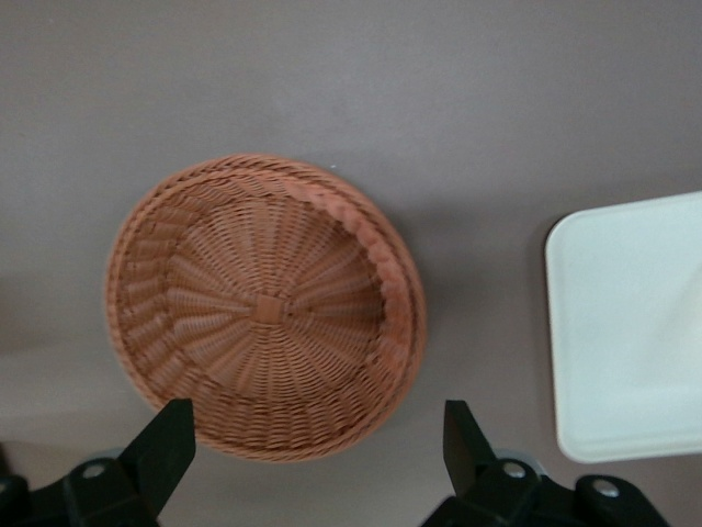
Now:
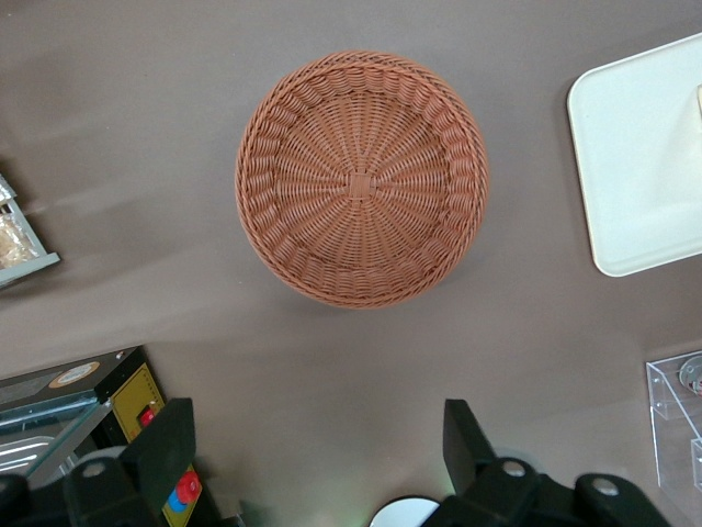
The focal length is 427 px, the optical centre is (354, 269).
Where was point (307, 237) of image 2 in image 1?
[202, 357]
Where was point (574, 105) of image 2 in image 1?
[554, 250]
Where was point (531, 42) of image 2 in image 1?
[508, 164]
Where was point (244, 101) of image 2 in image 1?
[140, 184]
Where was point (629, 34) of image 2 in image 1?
[634, 174]
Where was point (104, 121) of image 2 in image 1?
out of view
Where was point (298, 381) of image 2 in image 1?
[182, 512]
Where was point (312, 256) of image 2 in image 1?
[205, 379]
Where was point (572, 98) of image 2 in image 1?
[552, 240]
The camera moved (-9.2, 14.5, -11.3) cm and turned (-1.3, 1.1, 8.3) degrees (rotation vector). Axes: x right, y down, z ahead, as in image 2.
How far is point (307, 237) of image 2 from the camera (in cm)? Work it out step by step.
In image 1: (202, 357)
Lens distortion: small
Without the rotation = (202, 357) rotated by (1.3, -1.1, -8.3) degrees = (207, 369)
Parallax in y = 369 - 237 = 132 px
Pixels from centre = 369 - 269 = 100 px
Depth = (focal length * move down - pixels from centre * move ahead) / parallax = (427 * 14.5 - 100 * (-11.3)) / 132 = (6191.5 - (-1130)) / 132 = 7321.5 / 132 = 55.5 cm
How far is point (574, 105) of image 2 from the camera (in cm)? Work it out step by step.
In image 1: (554, 250)
Lens distortion: small
Without the rotation = (554, 250) rotated by (1.3, -1.1, -8.3) degrees = (539, 213)
Parallax in y = 213 - 105 = 108 px
Pixels from centre = 213 - 269 = -56 px
Depth = (focal length * move down - pixels from centre * move ahead) / parallax = (427 * 14.5 - (-56) * (-11.3)) / 108 = (6191.5 - 632.8) / 108 = 5558.7 / 108 = 51.5 cm
